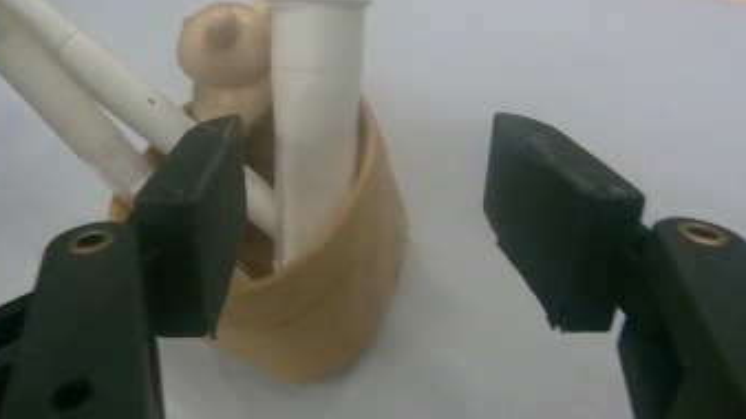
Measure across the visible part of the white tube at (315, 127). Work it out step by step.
Real size ≈ 2.0 cm
Edges: (277, 128), (357, 126)
Size in pixels = √((357 − 277)² + (128 − 126)²) = 80 px
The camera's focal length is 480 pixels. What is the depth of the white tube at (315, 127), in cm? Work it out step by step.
Distance = focal length × real size / size in pixels = 480 × 2.0 / 80 = 12.0 cm
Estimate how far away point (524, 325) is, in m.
0.163
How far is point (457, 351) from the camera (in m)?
0.160
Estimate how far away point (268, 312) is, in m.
0.110
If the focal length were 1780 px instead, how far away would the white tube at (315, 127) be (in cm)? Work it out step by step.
Distance = focal length × real size / size in pixels = 1780 × 2.0 / 80 = 44.5 cm
